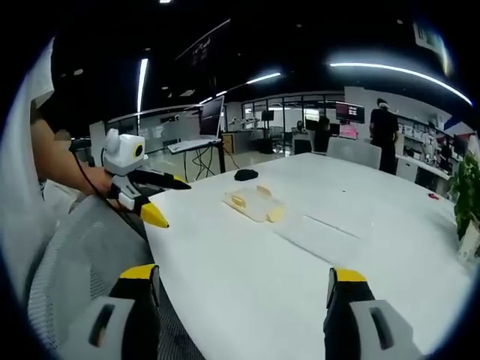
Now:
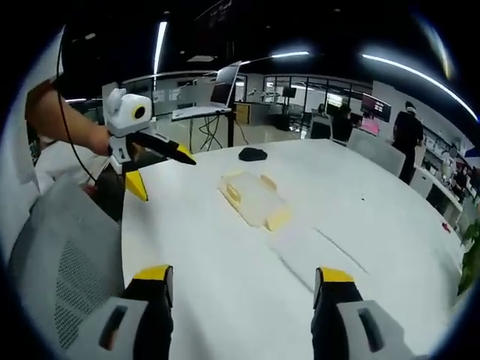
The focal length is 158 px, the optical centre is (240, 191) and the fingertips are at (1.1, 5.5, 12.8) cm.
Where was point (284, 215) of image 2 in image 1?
[282, 211]
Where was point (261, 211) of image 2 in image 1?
[262, 211]
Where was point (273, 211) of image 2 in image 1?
[272, 209]
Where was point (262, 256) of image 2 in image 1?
[271, 238]
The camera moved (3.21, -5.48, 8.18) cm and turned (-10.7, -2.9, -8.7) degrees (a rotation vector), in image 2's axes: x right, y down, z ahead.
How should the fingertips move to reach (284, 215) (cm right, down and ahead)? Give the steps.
Match in image 1: (282, 211)
Lens distortion: small
Without the rotation = (282, 211) rotated by (10.7, 2.9, 8.7) degrees = (289, 188)
Shift in y = 188 - 215 = -27 px
Pixels from centre = 188 - 191 = -3 px
Depth = (focal length * move down - pixels from centre * move ahead) / shift = (158 * (-5.48) - (-3) * 8.18) / (-27) = (-865.84 - (-24.54)) / (-27) = -841.3 / (-27) = 31.2 cm
Right of the camera: about 9.0 cm
Down from the camera: about 5.0 cm
Offset = (right, down, depth) - fingertips = (9.0, 5.0, 31.2) - (1.1, 5.5, 12.8) = (7.9, -0.5, 18.4) cm
Would the fingertips close on that exact spot? no
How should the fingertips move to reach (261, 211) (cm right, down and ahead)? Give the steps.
Match in image 1: (262, 211)
Lens distortion: small
Without the rotation = (262, 211) rotated by (10.7, 2.9, 8.7) degrees = (269, 185)
Shift in y = 185 - 211 = -26 px
Pixels from centre = 185 - 191 = -6 px
Depth = (focal length * move down - pixels from centre * move ahead) / shift = (158 * (-5.48) - (-6) * 8.18) / (-26) = (-865.84 - (-49.08)) / (-26) = -816.76 / (-26) = 31.4 cm
Right of the camera = (x - centre x) * depth / focal length = (261 - 240) * 31.4 / 158 = 4.2 cm
Down from the camera = (y - centre y) * depth / focal length = (211 - 191) * 31.4 / 158 = 4.0 cm
Offset = (right, down, depth) - fingertips = (4.2, 4.0, 31.4) - (1.1, 5.5, 12.8) = (3.1, -1.5, 18.6) cm
Would the fingertips close on that exact spot? no
